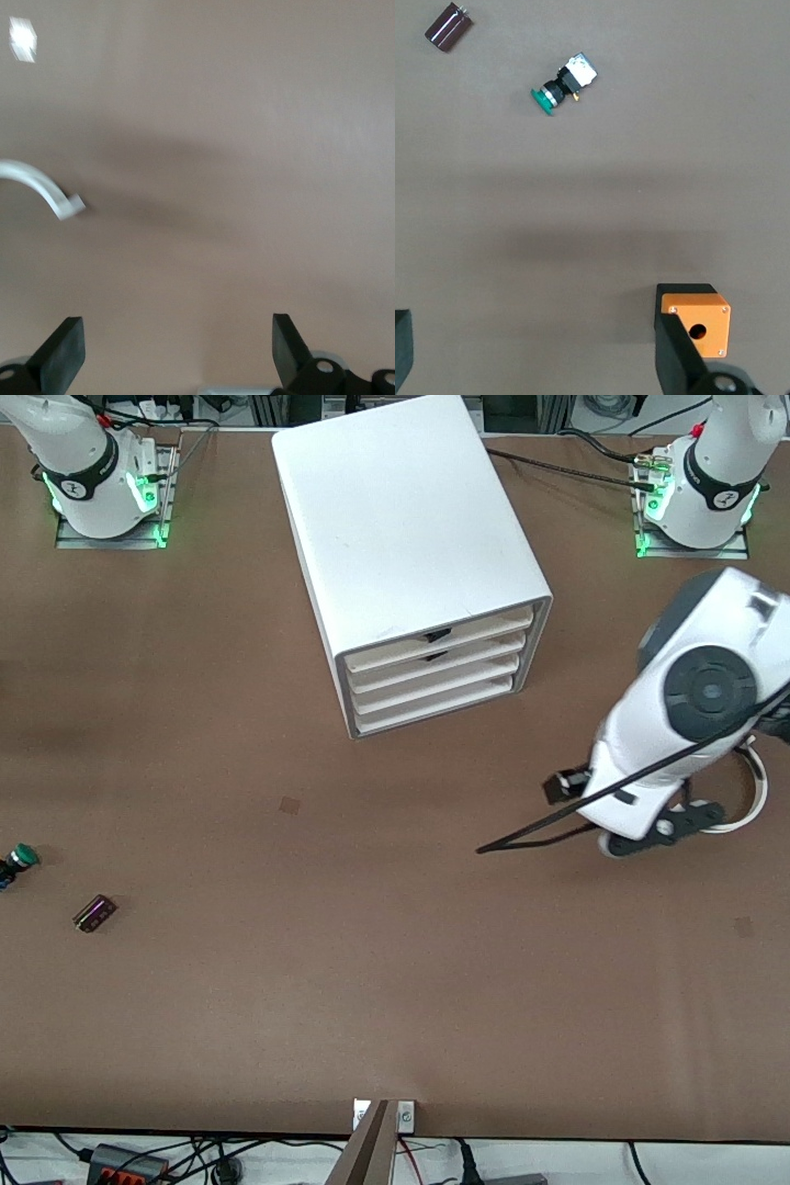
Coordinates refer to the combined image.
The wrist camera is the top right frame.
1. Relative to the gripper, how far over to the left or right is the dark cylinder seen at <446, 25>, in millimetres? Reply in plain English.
Seen from the wrist camera, the dark cylinder seen at <446, 25> is offset from the fingertips by 124 mm to the left.
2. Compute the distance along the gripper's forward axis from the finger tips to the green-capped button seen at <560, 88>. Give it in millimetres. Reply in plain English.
The approach depth from the fingertips to the green-capped button seen at <560, 88> is about 352 mm.
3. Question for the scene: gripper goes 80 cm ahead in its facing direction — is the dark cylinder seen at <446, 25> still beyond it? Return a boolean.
False
